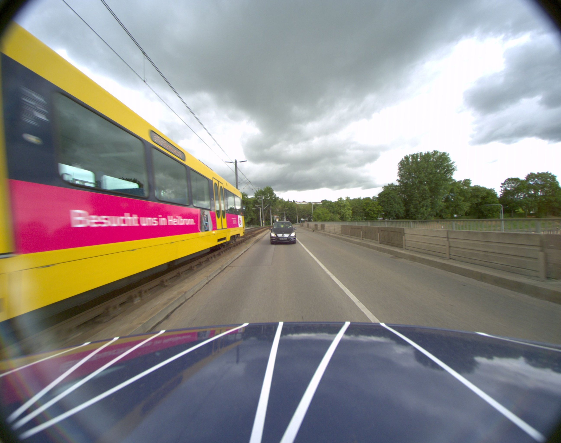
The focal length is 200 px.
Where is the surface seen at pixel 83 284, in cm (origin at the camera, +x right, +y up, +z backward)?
(-252, -77, -251)

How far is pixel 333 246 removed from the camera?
1288 cm

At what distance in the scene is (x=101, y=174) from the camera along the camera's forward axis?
18.1ft

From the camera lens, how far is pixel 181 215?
5.06 metres

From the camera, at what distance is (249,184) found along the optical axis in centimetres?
2546

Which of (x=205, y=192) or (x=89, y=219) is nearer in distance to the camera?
(x=89, y=219)

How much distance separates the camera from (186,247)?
521 centimetres

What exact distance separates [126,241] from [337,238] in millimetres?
14687

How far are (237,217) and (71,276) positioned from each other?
8.92 m

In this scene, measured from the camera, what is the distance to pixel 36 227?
2.03 metres

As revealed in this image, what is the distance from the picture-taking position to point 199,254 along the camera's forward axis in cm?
609

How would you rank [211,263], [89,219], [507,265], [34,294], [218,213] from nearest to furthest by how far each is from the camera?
1. [34,294]
2. [89,219]
3. [507,265]
4. [211,263]
5. [218,213]

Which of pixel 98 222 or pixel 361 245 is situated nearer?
pixel 98 222

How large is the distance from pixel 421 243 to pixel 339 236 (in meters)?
10.1

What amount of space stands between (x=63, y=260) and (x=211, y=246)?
15.7ft

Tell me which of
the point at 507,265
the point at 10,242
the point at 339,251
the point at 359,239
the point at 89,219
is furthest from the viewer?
the point at 359,239

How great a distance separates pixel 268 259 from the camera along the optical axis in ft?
29.2

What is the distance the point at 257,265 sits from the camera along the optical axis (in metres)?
7.70

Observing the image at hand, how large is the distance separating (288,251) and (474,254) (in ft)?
26.0

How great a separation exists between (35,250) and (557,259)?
768 centimetres

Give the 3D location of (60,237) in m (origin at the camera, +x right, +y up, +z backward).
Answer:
(-2.53, -0.16, -2.24)

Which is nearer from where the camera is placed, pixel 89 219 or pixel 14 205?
pixel 14 205

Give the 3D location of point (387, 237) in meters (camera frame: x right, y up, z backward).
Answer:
(5.04, -0.67, -9.41)
